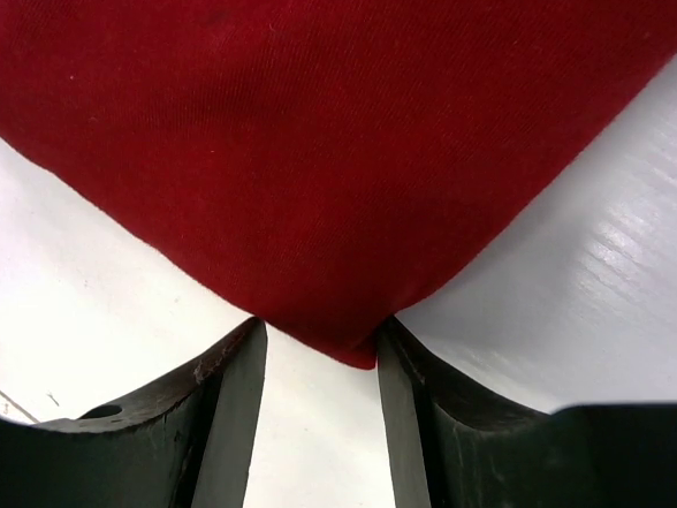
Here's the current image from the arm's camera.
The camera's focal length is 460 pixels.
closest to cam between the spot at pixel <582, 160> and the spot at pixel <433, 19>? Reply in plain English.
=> The spot at pixel <433, 19> is closer.
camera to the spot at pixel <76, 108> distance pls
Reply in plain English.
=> Its depth is about 114 mm.
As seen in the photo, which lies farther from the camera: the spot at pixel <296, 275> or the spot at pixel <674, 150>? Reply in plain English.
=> Looks like the spot at pixel <296, 275>.
